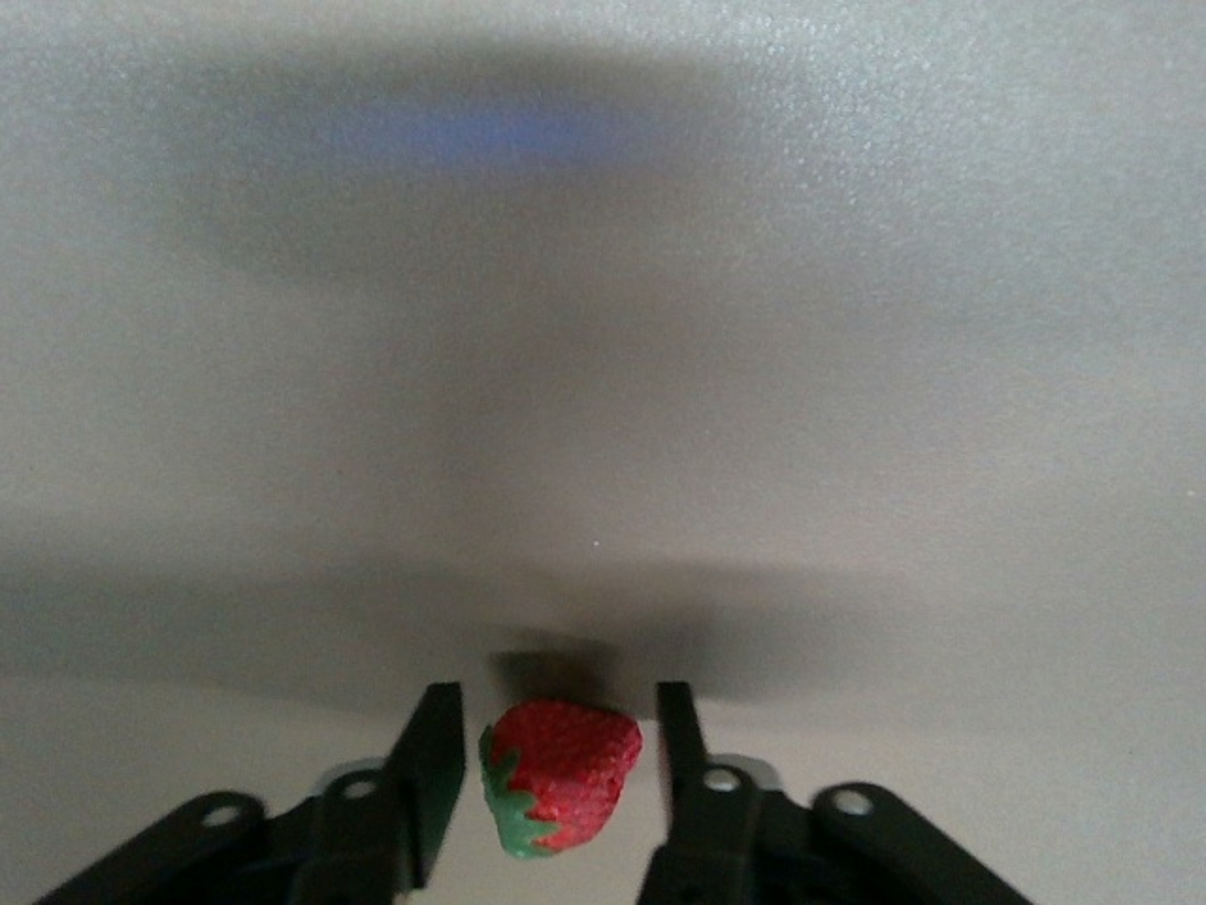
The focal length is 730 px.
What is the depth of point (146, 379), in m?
0.14
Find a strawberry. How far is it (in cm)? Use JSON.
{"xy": [558, 758], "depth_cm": 14.4}
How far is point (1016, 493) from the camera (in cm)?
14.3
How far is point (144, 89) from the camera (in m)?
0.12
